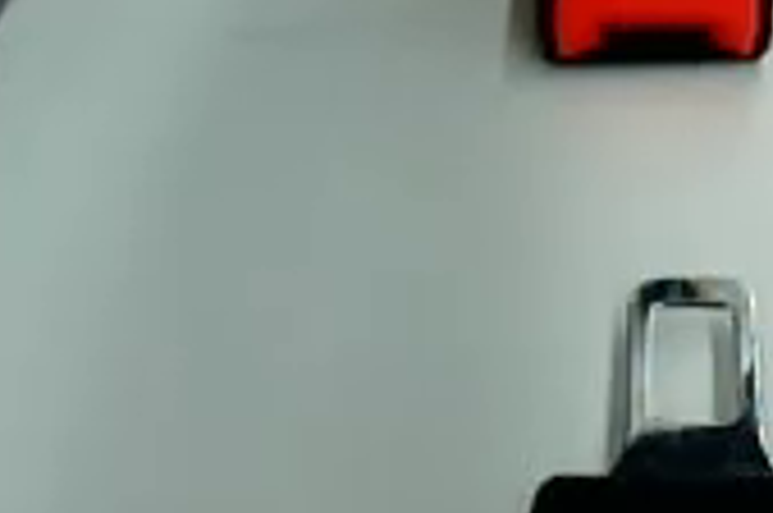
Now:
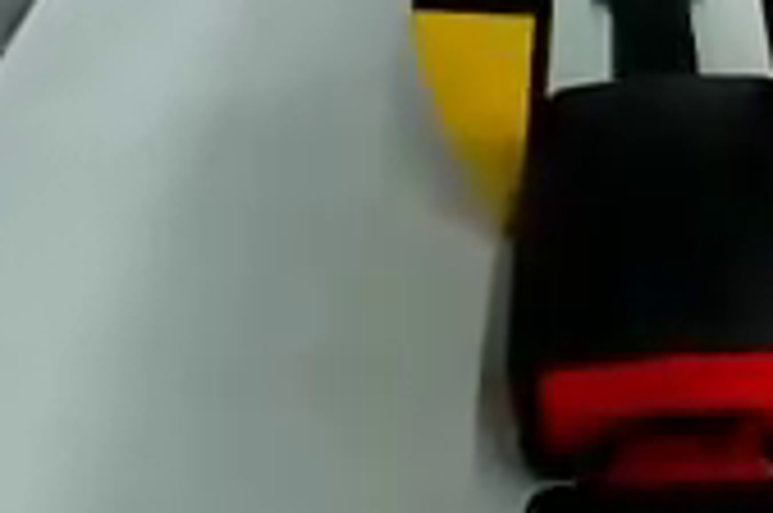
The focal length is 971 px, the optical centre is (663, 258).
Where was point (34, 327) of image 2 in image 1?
[145, 9]
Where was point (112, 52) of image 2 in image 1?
out of view
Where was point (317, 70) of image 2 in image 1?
out of view
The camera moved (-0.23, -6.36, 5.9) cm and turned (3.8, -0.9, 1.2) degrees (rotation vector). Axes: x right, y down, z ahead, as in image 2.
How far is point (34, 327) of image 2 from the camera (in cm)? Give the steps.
Match in image 1: (145, 9)
Lens distortion: too large to triangulate
Estimated depth ≈ 17.6 cm
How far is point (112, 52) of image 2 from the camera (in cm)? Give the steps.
Match in image 1: out of view, so can't triangulate
Estimated depth ≈ 23.4 cm
